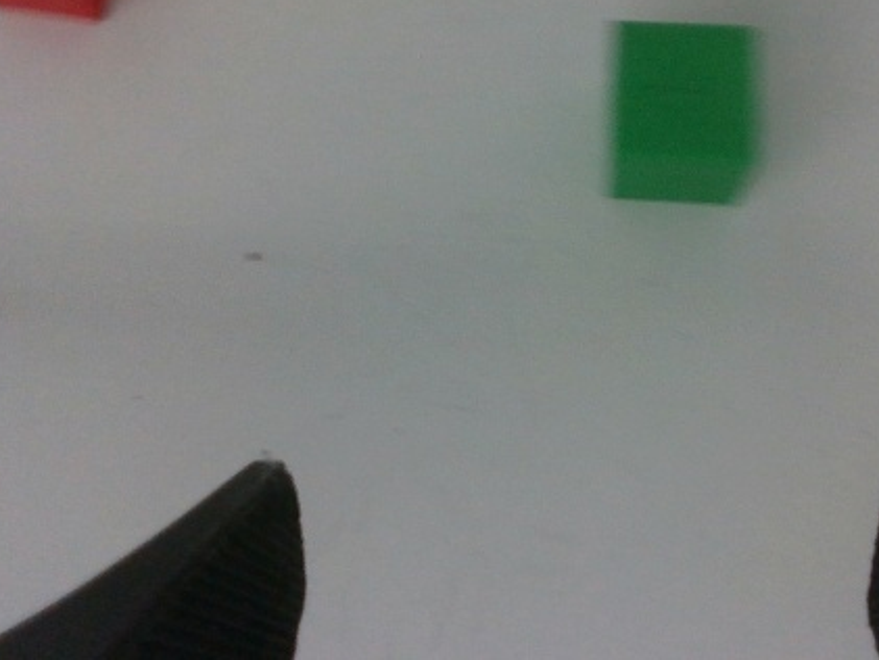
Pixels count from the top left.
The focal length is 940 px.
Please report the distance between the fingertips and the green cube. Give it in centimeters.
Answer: 23.2 cm
